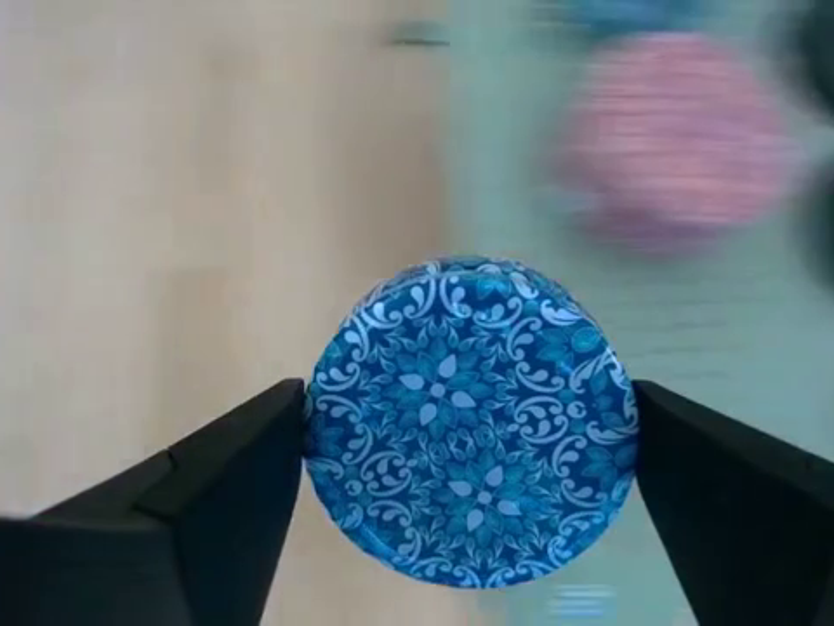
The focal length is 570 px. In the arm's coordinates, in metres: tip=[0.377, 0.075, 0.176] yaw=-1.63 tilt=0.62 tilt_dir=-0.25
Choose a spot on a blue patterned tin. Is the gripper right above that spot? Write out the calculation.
Blue patterned tin: pixel (471, 433)
Where the gripper would land: (474, 404)
Offset right in the picture ≈ -0.003 m
Offset up in the picture ≈ -0.006 m
Picture right, in the arm's axes = (cos(yaw), sin(yaw)) = (cos(-1.63), sin(-1.63)) = (-0.059, -0.998)
Picture up, in the arm's axes = (-sin(yaw), cos(yaw)) = (0.998, -0.059)
Move = offset right * picture right + offset up * picture up = -0.003 * (-0.059, -0.998) + (-0.006) * (0.998, -0.059) = (-0.006, 0.003) m
Goal = tip + move = (0.377, 0.075) + (-0.006, 0.003) = (0.371, 0.078) m
Length of the move = sqrt((-0.006)^2 + 0.003^2) = 0.007 m
Lined up (within 0.02 m)? 0.007 < 0.02, so yes
